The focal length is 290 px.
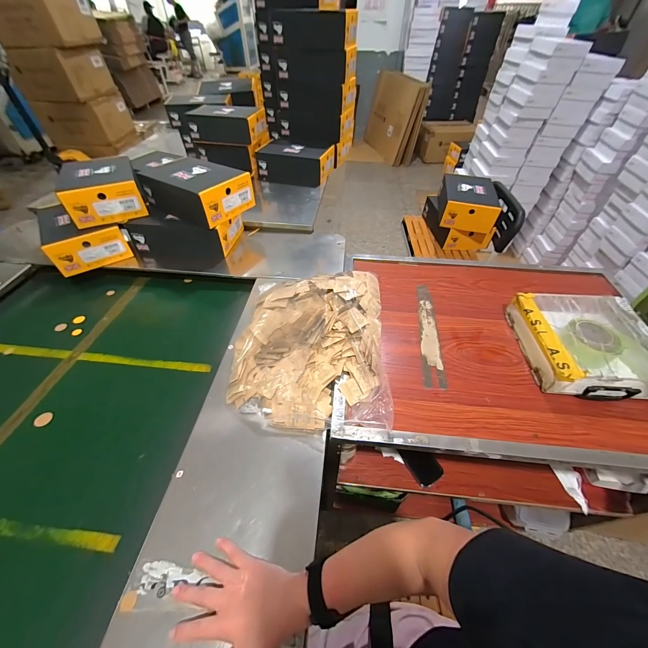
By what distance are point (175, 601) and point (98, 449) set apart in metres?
0.34

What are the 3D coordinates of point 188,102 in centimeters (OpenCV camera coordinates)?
(-74.8, -121.7, 157.3)

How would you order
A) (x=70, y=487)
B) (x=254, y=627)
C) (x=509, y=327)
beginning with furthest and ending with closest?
1. (x=509, y=327)
2. (x=70, y=487)
3. (x=254, y=627)

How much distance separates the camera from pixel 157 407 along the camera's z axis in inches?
25.22

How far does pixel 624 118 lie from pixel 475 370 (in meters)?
1.76

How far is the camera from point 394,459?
823 mm

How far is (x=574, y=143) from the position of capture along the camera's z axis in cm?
165.4

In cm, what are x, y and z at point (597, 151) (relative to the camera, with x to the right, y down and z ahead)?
(148.0, -93.1, 154.6)

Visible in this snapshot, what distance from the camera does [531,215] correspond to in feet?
6.64

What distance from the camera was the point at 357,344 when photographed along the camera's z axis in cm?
64.0

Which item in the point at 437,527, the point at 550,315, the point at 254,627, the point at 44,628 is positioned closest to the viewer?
the point at 437,527

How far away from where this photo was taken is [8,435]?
0.61 m

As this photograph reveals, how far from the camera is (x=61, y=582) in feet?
1.48

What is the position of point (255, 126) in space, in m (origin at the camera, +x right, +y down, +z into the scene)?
(-0.320, -0.929, 1.346)

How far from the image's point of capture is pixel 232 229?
1.02 m

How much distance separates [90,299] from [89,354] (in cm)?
29.6

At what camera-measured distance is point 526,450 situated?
0.53 metres

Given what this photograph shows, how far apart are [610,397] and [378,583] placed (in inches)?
24.09

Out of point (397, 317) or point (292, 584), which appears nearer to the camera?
point (292, 584)

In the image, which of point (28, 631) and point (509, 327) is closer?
point (28, 631)

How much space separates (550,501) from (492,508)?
34.4 cm

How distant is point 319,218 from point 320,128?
1.33m

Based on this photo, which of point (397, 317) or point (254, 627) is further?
point (397, 317)
